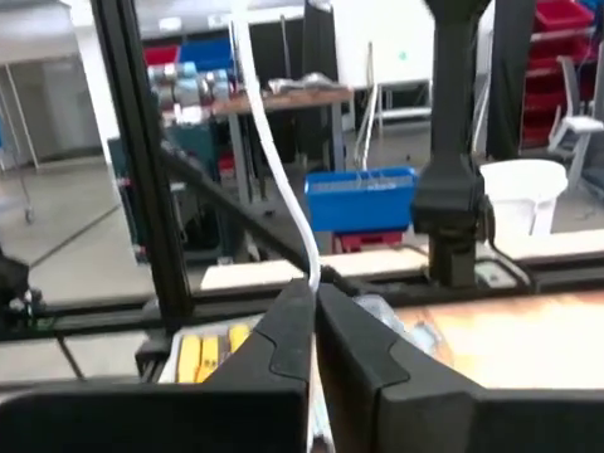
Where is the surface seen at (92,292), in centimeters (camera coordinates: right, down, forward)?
(-122.2, 38.5, 228.2)

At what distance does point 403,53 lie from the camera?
4240 millimetres

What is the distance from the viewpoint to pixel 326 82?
2.14 meters

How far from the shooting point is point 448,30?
1.456 ft

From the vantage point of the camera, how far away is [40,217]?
13.110 feet

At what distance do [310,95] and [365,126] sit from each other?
2342mm

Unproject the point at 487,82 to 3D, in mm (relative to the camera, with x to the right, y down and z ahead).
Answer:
(1880, -1467, 4263)

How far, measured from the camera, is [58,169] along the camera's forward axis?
5.14 m

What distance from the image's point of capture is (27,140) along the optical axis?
490.6 centimetres

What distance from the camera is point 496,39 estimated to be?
12.784 ft

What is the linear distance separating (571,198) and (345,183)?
3.420 ft

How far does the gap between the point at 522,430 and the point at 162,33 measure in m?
4.77

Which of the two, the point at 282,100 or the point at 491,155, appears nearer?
the point at 282,100

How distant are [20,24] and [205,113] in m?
3.87

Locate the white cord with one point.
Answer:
[272,154]

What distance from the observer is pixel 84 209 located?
13.418 feet

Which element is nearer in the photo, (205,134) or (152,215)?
(152,215)

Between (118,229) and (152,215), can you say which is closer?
(152,215)
